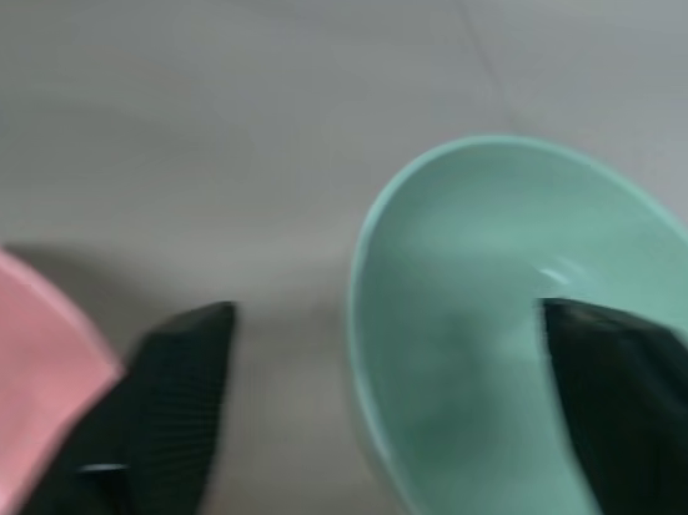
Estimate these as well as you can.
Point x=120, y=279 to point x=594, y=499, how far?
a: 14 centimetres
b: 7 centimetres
a
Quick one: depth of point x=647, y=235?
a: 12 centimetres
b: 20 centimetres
b
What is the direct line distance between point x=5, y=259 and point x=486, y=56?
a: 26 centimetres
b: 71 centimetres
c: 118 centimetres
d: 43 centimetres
a
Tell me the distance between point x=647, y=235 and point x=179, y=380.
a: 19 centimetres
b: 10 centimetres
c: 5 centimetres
a
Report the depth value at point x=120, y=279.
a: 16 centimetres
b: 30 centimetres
a
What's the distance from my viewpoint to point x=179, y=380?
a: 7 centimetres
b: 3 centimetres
a
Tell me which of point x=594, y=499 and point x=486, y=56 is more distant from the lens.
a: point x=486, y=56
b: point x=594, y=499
a
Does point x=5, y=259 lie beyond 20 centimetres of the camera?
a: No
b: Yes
a
